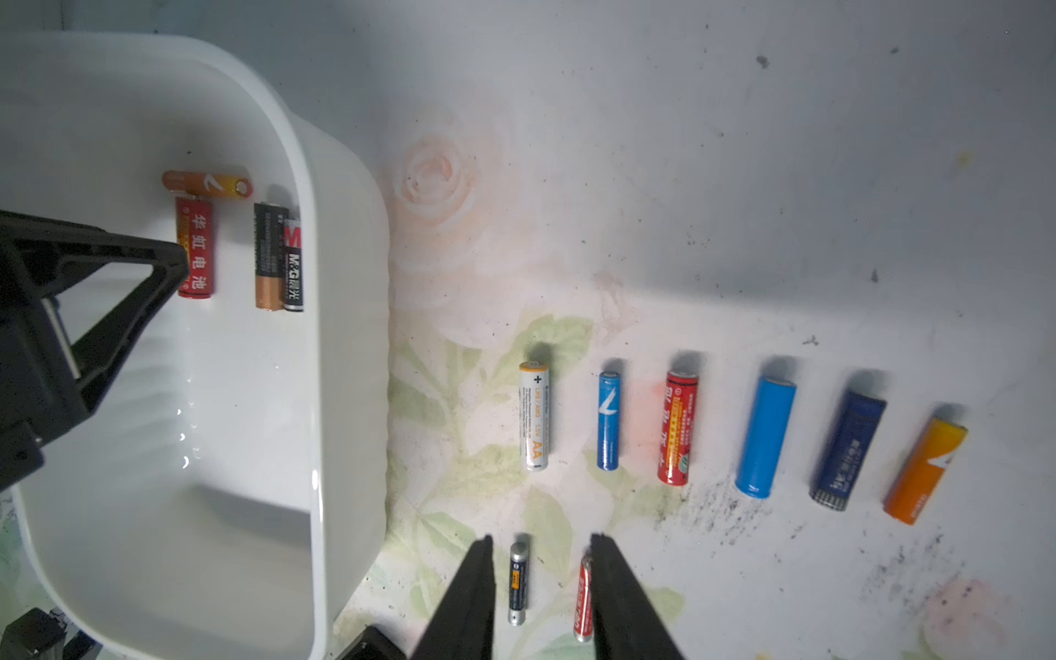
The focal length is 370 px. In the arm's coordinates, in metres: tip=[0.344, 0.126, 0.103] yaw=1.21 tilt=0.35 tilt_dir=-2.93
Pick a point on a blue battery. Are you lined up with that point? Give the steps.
Blue battery: pixel (775, 392)
Where the gripper would land: (569, 417)
Error right in the image ≈ 0.085 m
Error up in the image ≈ 0.020 m
Image right, in the arm's axes = (cos(yaw), sin(yaw)) = (cos(1.21), sin(1.21)) = (0.353, 0.936)
Image up, in the arm's axes = (-sin(yaw), cos(yaw)) = (-0.936, 0.353)
Move = error right × image right + error up × image up = 0.085 × (0.353, 0.936) + 0.020 × (-0.936, 0.353) = (0.011, 0.087) m
New position = tip + move = (0.344, 0.126) + (0.011, 0.087) = (0.355, 0.213) m
Distance to move = √(0.011² + 0.087²) = 0.088 m
Lined up (within 0.02 m)? 0.088 ≥ 0.02, so no
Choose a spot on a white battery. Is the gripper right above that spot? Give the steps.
White battery: pixel (533, 369)
Where the gripper would land: (569, 417)
Error right in the image ≈ -0.015 m
Error up in the image ≈ 0.024 m
Image right, in the arm's axes = (cos(yaw), sin(yaw)) = (cos(1.21), sin(1.21)) = (0.353, 0.936)
Image up, in the arm's axes = (-sin(yaw), cos(yaw)) = (-0.936, 0.353)
Move = error right × image right + error up × image up = -0.015 × (0.353, 0.936) + 0.024 × (-0.936, 0.353) = (-0.028, -0.006) m
New position = tip + move = (0.344, 0.126) + (-0.028, -0.006) = (0.316, 0.120) m
Distance to move = √((-0.028)² + (-0.006)²) = 0.029 m
Lined up (within 0.02 m)? 0.029 ≥ 0.02, so no
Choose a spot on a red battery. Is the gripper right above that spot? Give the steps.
Red battery: pixel (680, 392)
Where the gripper would land: (569, 417)
Error right in the image ≈ 0.048 m
Error up in the image ≈ 0.018 m
Image right, in the arm's axes = (cos(yaw), sin(yaw)) = (cos(1.21), sin(1.21)) = (0.353, 0.936)
Image up, in the arm's axes = (-sin(yaw), cos(yaw)) = (-0.936, 0.353)
Move = error right × image right + error up × image up = 0.048 × (0.353, 0.936) + 0.018 × (-0.936, 0.353) = (0.000, 0.051) m
New position = tip + move = (0.344, 0.126) + (0.000, 0.051) = (0.344, 0.177) m
Distance to move = √(0.000² + 0.051²) = 0.051 m
Lined up (within 0.02 m)? 0.051 ≥ 0.02, so no
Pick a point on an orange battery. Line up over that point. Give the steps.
Orange battery: pixel (944, 436)
Where the gripper would land: (569, 417)
Error right in the image ≈ 0.151 m
Error up in the image ≈ 0.007 m, after correcting for the viewing angle (in raw pixels, the point is below the landing spot)
Image right, in the arm's axes = (cos(yaw), sin(yaw)) = (cos(1.21), sin(1.21)) = (0.353, 0.936)
Image up, in the arm's axes = (-sin(yaw), cos(yaw)) = (-0.936, 0.353)
Move = error right × image right + error up × image up = 0.151 × (0.353, 0.936) + 0.007 × (-0.936, 0.353) = (0.047, 0.144) m
New position = tip + move = (0.344, 0.126) + (0.047, 0.144) = (0.391, 0.270) m
Distance to move = √(0.047² + 0.144²) = 0.151 m
Lined up before moving (within 0.02 m)? 0.151 ≥ 0.02, so no
